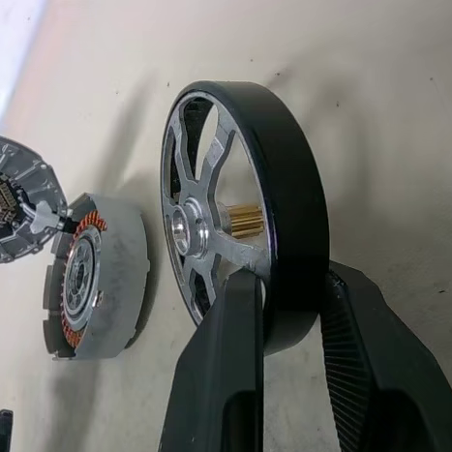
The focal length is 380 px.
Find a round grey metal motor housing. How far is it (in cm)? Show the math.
Position in the image: (96, 278)
Opposite edges: (80, 358), (112, 199)
Size in the image = sqrt((112 - 80)^2 + (358 - 199)^2) = 162 px
Real size: about 8.2 cm
Depth = focal length * real size / size in the image = 380 * 8.2 / 162 = 19.2 cm
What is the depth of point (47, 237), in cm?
24.1
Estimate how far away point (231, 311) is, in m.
0.07
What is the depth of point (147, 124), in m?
0.23
